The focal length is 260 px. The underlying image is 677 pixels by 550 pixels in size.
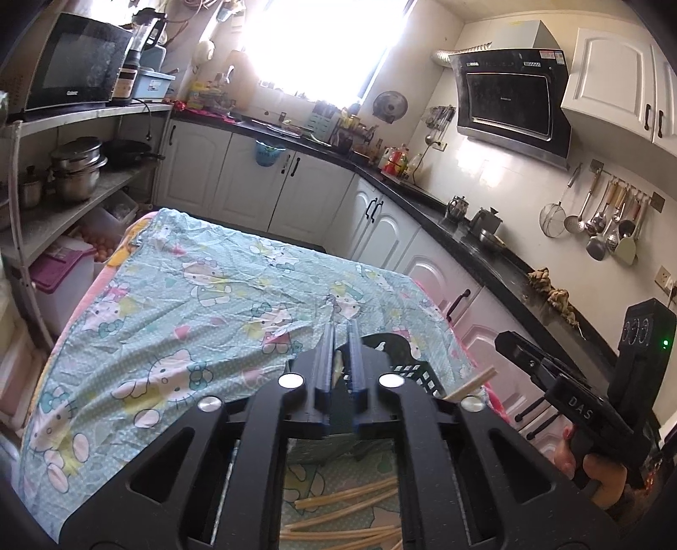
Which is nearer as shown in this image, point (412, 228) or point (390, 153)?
point (412, 228)

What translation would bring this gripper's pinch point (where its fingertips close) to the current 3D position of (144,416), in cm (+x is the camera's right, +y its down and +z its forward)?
(-21.1, 12.5, 6.2)

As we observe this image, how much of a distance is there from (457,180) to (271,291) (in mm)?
1541

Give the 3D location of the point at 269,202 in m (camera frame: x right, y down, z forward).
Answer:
(-0.438, -0.437, 1.606)

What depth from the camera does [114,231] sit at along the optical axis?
846 millimetres

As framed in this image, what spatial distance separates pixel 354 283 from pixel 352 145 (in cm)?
166.4

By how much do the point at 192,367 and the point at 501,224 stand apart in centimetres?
143.4

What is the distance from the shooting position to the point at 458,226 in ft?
3.808

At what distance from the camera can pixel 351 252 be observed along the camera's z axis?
4.871 feet

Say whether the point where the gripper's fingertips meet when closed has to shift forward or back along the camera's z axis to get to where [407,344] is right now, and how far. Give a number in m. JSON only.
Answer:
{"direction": "forward", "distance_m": 0.126}

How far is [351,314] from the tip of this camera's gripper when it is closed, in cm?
39.0

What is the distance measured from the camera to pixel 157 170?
1232 millimetres

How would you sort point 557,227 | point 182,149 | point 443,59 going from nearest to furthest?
point 557,227
point 182,149
point 443,59

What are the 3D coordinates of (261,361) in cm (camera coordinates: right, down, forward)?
(-10.6, 12.7, 33.7)

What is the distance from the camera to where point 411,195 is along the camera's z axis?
4.167 feet

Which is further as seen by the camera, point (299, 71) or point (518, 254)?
point (299, 71)

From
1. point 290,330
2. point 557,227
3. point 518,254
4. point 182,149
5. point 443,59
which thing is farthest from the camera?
point 443,59

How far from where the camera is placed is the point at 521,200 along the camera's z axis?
1069mm

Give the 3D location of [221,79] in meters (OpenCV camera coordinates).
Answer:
(-0.764, -1.245, 1.244)

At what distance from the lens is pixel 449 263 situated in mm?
807

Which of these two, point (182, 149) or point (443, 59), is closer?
point (182, 149)

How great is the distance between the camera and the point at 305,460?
0.226m

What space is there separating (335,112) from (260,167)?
2.878ft

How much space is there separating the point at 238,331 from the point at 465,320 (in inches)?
24.72

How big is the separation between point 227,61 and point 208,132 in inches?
30.65

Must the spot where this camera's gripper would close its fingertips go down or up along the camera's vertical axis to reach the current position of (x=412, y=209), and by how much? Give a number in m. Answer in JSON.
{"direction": "up", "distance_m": 0.278}

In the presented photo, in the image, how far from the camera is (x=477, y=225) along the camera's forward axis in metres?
1.138
